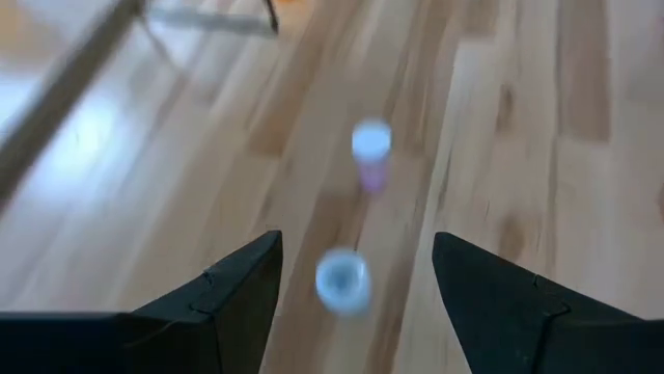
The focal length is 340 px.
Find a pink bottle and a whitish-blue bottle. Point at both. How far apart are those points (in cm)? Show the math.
Pink bottle: at (370, 156), depth ≈ 22.2 cm
Whitish-blue bottle: at (342, 281), depth ≈ 19.2 cm
Difference across the image ≈ 7.6 cm
Depth difference = 22.2 - 19.2 = 3.0 cm
Total distance = sqrt(difference across the image^2 + depth difference^2) = sqrt(7.6^2 + 3.0^2) = 8.2 cm
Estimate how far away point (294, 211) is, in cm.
27.8
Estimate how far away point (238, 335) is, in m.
0.066
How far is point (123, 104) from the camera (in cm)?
35.3
